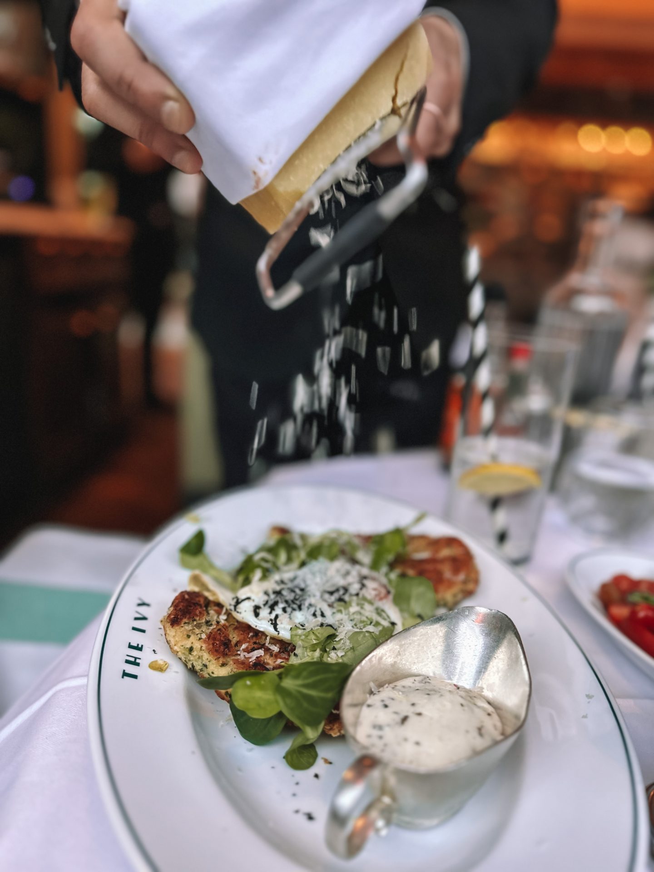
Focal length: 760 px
Which is nearer to the camera, would you say: the bottle located at [591, 302] or the black and white striped straw located at [482, 380]?
=> black and white striped straw
Which is nearer to the camera, would you say: the block of cheese or the glass of water located at [510, 439]?
=> block of cheese
Which is nearer to the camera, would you say: point [98, 710] or point [580, 482]?
=> point [98, 710]
Which is nearer to the camera, would you say: point [544, 734] or point [17, 647]?
=> point [544, 734]
